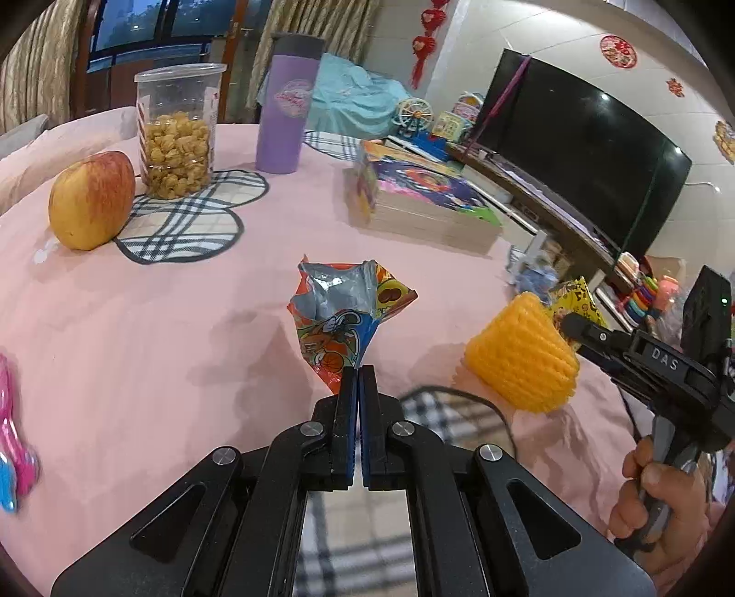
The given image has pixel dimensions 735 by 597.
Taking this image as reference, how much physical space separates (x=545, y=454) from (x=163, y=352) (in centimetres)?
26.7

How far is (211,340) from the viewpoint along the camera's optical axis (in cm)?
15.3

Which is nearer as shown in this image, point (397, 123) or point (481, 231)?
point (481, 231)

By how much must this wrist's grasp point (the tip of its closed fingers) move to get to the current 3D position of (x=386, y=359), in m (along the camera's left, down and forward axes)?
(-0.021, 0.002, 0.051)

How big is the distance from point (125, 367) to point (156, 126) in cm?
24.2

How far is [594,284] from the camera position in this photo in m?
0.982

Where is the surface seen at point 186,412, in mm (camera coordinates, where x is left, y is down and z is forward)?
(86, 56, 120)

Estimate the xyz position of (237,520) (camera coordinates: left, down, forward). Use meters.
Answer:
(0.029, 0.055, 0.051)

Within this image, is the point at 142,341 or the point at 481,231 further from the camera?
the point at 481,231

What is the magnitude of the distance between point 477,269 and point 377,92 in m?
1.874

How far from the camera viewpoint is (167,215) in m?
0.223

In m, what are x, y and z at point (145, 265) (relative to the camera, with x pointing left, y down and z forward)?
(0.160, -0.029, 0.174)

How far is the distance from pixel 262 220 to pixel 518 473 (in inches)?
10.54

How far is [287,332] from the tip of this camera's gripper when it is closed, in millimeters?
62

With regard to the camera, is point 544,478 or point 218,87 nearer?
point 544,478

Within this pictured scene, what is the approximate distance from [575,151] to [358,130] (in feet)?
4.269

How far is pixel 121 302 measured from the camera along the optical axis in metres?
0.146

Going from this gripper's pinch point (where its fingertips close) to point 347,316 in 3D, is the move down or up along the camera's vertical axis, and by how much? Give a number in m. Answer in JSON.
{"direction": "up", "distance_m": 0.029}

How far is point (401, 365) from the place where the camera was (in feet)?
0.594

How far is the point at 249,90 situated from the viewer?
174.0cm

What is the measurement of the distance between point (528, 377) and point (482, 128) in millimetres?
1554

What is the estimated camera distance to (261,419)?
0.432 feet

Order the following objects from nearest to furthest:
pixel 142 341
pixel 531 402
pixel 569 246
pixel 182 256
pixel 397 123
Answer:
1. pixel 142 341
2. pixel 531 402
3. pixel 182 256
4. pixel 569 246
5. pixel 397 123

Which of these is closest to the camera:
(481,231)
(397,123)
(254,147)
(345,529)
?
(345,529)

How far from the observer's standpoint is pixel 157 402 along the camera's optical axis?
0.383ft

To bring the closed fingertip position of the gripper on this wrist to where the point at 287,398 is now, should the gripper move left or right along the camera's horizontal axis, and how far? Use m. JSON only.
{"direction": "left", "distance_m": 0.035}

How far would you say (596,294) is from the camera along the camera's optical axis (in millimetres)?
951
